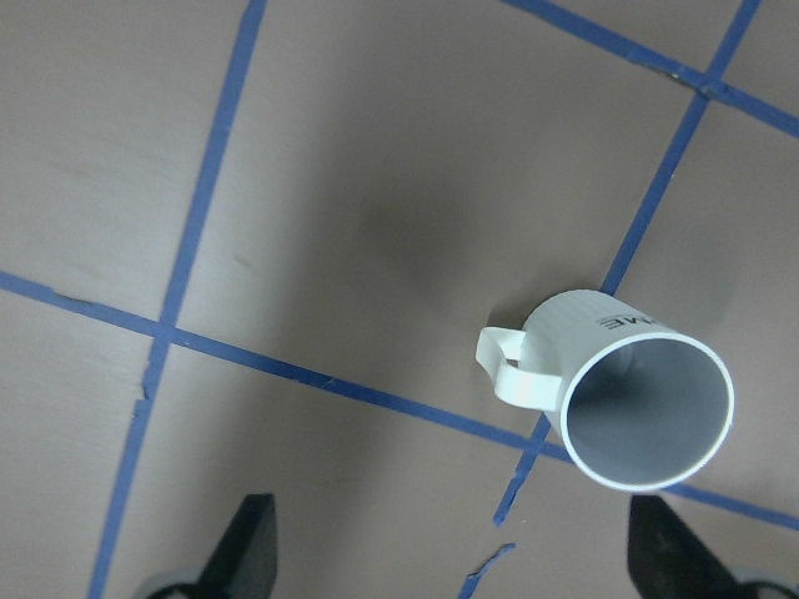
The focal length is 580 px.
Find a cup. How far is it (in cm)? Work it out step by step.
Location: (637, 396)
Endpoints: (533, 311), (705, 461)
Span in pixels = √((705 - 533)² + (461 - 311)²) = 228 px
Actual span ≈ 12.9 cm
Depth = focal length · actual span / span in pixels = 580 · 12.9 / 228 = 32.8 cm
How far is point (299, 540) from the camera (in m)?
0.411
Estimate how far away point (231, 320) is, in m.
0.367
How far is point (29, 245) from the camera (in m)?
0.344
